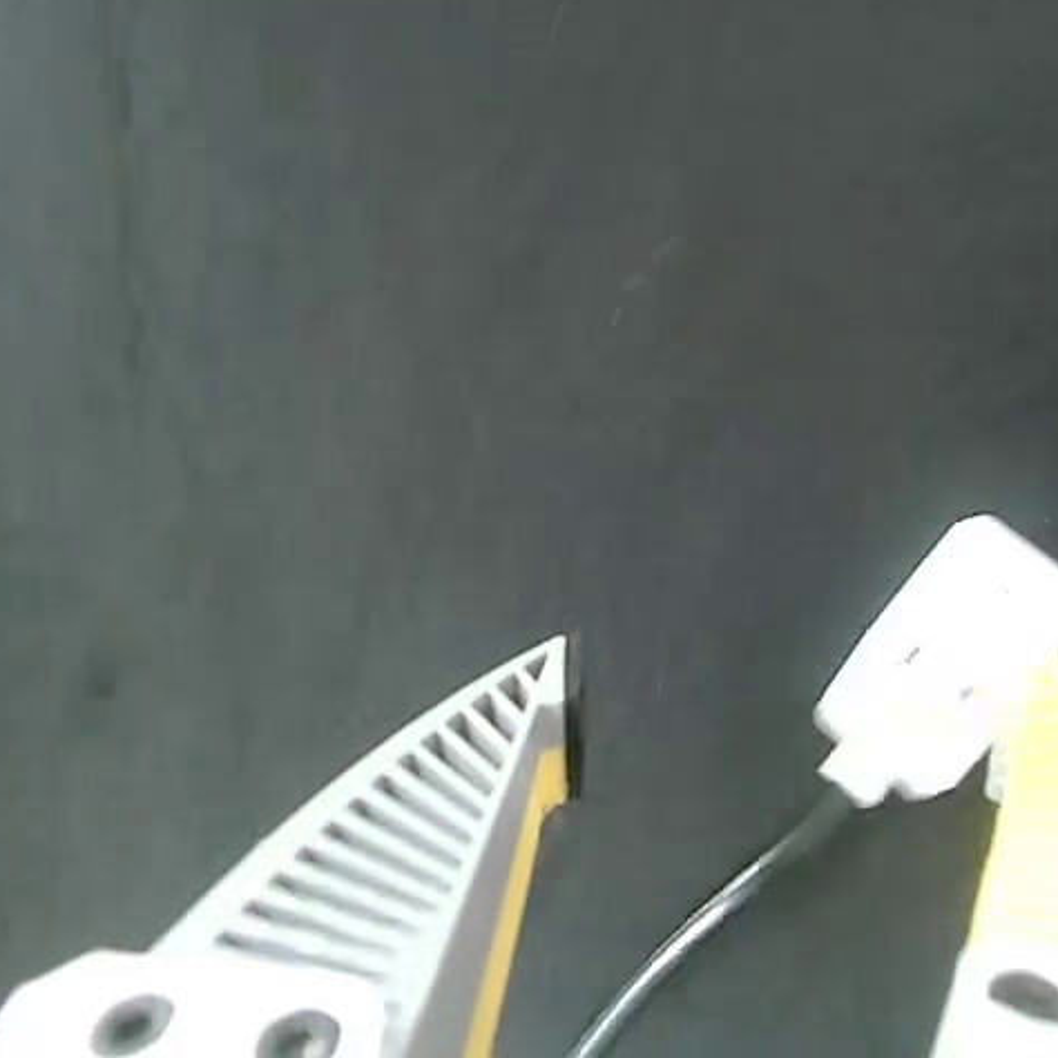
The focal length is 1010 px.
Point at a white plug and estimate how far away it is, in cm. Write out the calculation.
Location: (987, 606)
Edges: (845, 791), (1039, 552)
Span in the image = sqrt((1039 - 845)**2 + (791 - 552)**2) = 308 px
Actual span ~ 6.5 cm
Depth = focal length * actual span / span in the image = 1010 * 6.5 / 308 = 21.3 cm
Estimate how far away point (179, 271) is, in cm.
27.1
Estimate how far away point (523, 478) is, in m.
0.242
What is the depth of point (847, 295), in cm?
24.9
